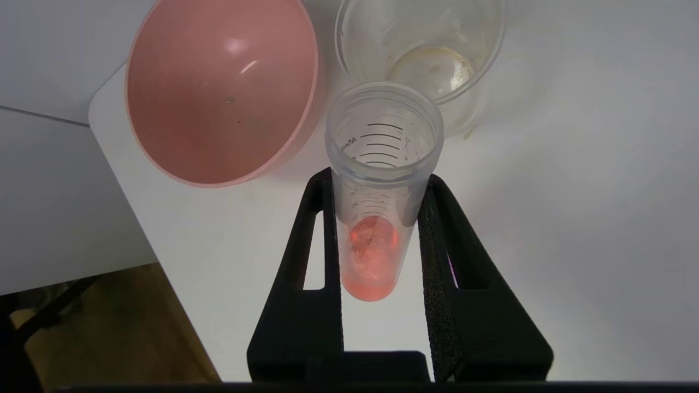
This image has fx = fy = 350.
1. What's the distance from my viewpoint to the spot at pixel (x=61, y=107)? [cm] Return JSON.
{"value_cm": 34.8}
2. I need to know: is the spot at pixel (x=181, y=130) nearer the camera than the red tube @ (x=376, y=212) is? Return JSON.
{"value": false}
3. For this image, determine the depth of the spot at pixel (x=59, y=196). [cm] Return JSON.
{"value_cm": 45.5}
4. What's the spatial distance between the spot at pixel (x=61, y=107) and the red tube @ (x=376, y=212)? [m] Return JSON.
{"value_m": 0.391}
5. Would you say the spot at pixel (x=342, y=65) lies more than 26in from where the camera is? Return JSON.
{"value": false}
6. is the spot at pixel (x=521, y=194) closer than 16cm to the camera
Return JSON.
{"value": false}
